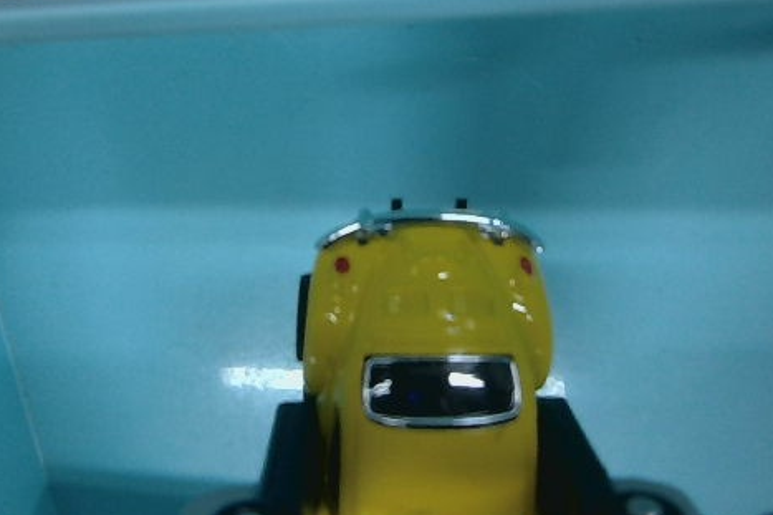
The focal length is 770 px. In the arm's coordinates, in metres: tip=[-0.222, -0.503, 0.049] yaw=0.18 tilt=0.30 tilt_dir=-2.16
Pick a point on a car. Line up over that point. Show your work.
Car: at (424, 320)
Going straight down, the gripper lands at: (448, 314)
Error right in the image ≈ 0.003 m
Error up in the image ≈ 0.036 m
Image right, in the arm's axes = (cos(yaw), sin(yaw)) = (cos(0.18), sin(0.18)) = (0.984, 0.179)
Image up, in the arm's axes = (-sin(yaw), cos(yaw)) = (-0.179, 0.984)
Move = error right × image right + error up × image up = 0.003 × (0.984, 0.179) + 0.036 × (-0.179, 0.984) = (-0.003, 0.036) m
New position = tip + move = (-0.222, -0.503) + (-0.003, 0.036) = (-0.225, -0.467) m
Distance to move = √((-0.003)² + 0.036²) = 0.036 m
Lined up to begin with (within 0.02 m)? 0.036 ≥ 0.02, so no
